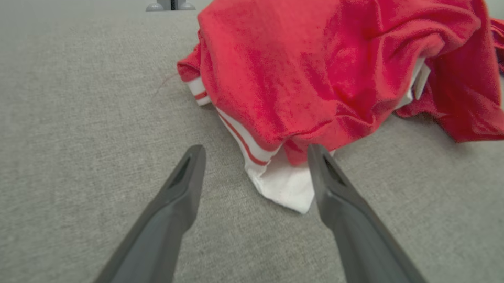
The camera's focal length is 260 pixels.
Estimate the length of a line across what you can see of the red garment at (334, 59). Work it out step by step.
Real size ≈ 19.3 cm
Opposite edges: (183, 79), (491, 40)
Size in pixels = √((491 - 183)² + (79 - 40)²) = 310 px
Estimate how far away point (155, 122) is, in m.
0.161
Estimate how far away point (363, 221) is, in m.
0.068
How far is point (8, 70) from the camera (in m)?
0.176
